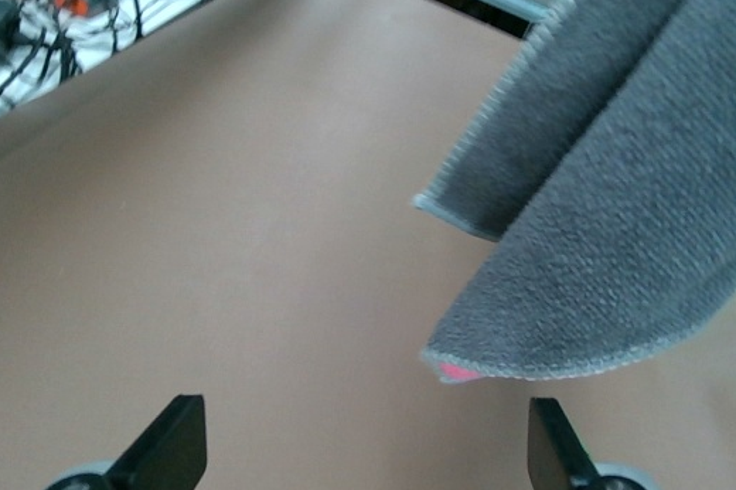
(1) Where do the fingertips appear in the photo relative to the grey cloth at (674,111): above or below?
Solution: below
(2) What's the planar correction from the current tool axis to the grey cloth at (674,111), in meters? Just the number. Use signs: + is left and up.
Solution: (-0.098, 0.090)
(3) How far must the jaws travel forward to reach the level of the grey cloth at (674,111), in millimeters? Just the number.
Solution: 21
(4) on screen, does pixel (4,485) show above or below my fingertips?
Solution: below
